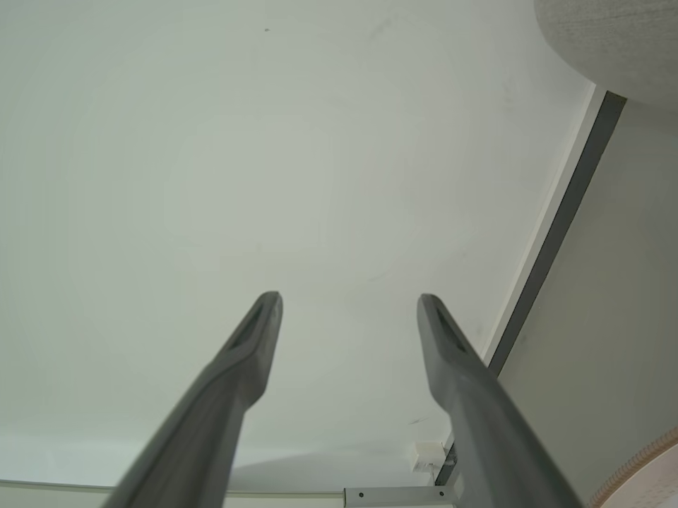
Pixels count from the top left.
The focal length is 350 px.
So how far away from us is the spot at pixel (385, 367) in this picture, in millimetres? It's about 847 mm away.
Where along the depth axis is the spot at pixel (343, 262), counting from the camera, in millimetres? Depth: 702 mm.
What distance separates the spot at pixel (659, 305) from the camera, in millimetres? 474 mm.
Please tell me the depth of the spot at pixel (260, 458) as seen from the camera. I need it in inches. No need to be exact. Its depth is about 40 in.
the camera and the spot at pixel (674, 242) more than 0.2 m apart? yes
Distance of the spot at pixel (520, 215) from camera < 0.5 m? no
